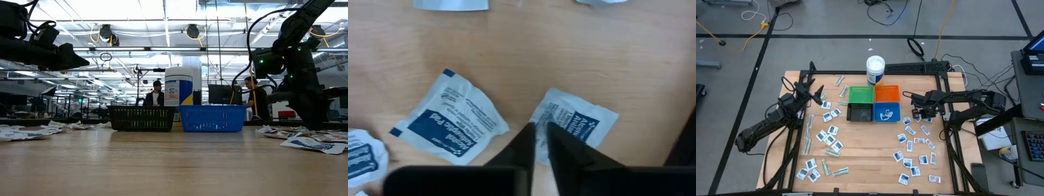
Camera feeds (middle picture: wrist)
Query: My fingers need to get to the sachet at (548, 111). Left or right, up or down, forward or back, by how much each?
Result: right: 0 cm, up: 1 cm, forward: 0 cm
